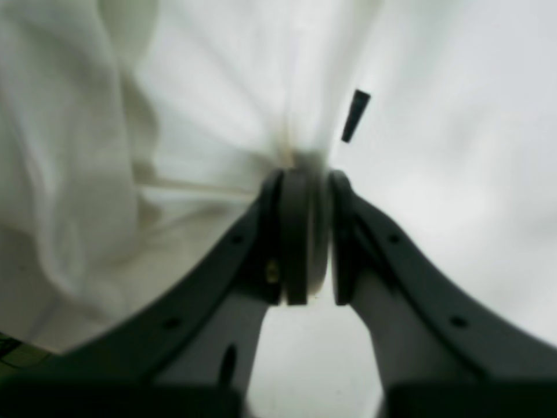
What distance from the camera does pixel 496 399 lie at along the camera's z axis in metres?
0.04

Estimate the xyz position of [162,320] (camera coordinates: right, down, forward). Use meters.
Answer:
(-0.021, 0.021, 0.061)

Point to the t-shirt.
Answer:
(205,87)

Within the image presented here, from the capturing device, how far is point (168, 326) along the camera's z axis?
6.1cm

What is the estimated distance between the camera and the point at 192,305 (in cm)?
6.5

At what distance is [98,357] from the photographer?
0.176 ft

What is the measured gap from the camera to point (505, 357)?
0.152ft

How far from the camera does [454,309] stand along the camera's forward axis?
0.189 feet

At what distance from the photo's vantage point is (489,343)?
4.9 cm

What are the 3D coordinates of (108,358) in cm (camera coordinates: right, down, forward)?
(-2.7, 2.4, 5.3)

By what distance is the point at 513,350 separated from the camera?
0.05 metres
